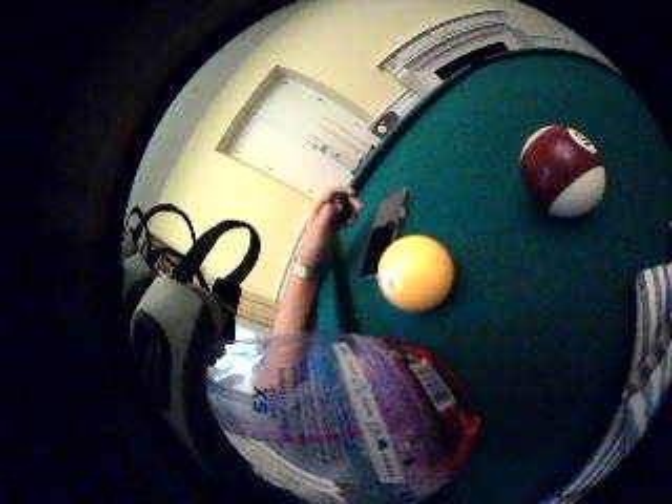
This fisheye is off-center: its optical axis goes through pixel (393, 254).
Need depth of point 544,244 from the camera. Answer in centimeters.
approximately 9.3 centimeters
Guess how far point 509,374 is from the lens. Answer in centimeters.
approximately 7.7 centimeters
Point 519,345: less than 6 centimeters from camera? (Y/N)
N
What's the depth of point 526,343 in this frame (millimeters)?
approximately 79 millimeters
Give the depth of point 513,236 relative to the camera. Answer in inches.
approximately 4.6 inches
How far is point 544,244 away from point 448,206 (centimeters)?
approximately 11.9 centimeters
